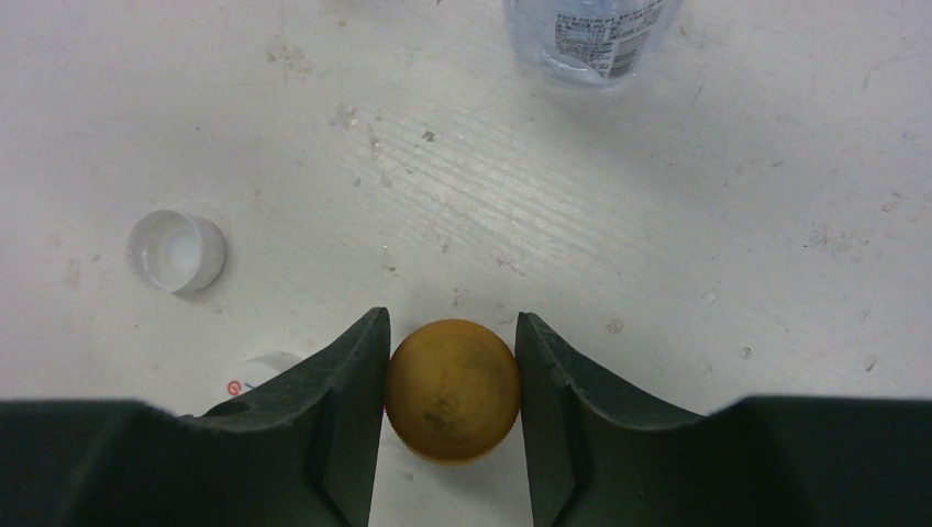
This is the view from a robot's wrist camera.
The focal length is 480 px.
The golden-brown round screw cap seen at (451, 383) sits 3 cm from the gripper's fingertips.
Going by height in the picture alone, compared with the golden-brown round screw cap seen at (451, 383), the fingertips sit higher.
